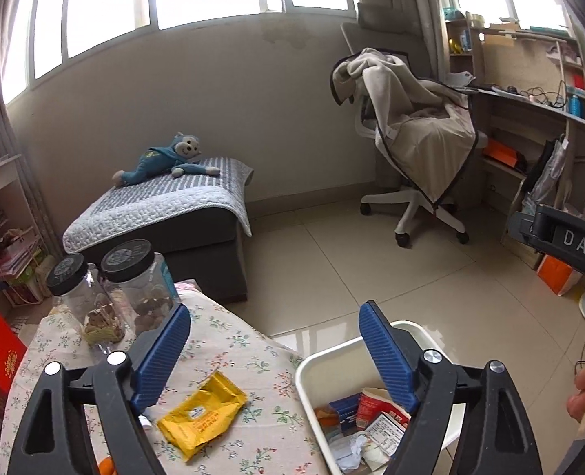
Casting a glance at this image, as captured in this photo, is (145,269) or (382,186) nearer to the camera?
(145,269)

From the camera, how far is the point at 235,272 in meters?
0.727

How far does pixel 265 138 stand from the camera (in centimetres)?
115.0

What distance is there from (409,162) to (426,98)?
35.1cm

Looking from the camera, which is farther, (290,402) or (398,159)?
(398,159)

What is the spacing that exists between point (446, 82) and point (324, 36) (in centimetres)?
69.7

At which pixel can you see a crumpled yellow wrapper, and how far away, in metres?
(202, 413), 0.259 metres

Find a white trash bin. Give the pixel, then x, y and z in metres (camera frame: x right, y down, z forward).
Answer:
[313, 362], at (0.032, 0.183, 0.337)

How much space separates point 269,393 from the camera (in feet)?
0.963

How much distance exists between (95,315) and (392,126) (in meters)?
0.957

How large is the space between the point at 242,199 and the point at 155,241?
0.321 m

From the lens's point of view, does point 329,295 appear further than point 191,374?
Yes

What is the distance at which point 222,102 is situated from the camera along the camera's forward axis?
3.311ft

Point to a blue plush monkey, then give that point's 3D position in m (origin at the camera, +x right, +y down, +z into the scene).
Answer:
(166, 160), at (-0.461, -0.288, 0.815)

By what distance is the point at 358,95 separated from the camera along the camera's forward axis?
0.968 metres

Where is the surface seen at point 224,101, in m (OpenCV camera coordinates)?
(-0.300, -0.627, 1.009)

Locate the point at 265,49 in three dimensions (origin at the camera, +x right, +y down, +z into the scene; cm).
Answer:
(-10.9, -87.9, 93.1)

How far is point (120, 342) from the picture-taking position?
36.0 centimetres

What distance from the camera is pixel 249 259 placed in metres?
1.009

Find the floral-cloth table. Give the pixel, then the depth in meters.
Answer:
[255, 451], 0.219 meters

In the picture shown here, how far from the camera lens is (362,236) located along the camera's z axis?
109.5 centimetres

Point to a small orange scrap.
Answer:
[107, 470]
